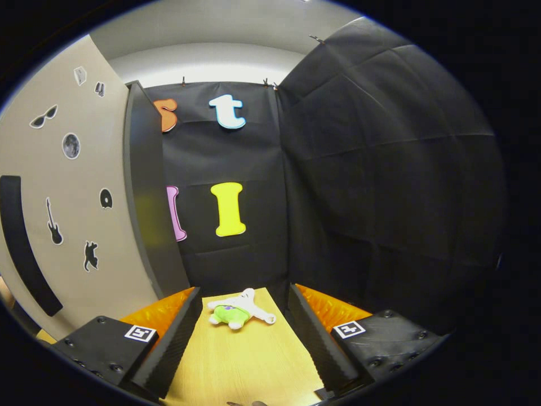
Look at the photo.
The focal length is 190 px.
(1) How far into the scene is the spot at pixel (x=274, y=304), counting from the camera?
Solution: Around 65.9 centimetres.
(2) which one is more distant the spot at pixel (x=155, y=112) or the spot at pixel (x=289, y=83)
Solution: The spot at pixel (x=289, y=83).
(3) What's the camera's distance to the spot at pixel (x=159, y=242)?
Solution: Around 43.8 centimetres.
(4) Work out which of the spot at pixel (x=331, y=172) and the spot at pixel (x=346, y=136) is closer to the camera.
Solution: The spot at pixel (x=346, y=136).
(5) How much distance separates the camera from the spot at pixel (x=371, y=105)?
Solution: Around 46.8 centimetres.
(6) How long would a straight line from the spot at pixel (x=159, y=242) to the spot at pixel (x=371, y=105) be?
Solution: Around 84.8 centimetres.
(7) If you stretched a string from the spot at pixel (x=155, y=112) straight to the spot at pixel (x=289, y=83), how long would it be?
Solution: Around 75.9 centimetres.
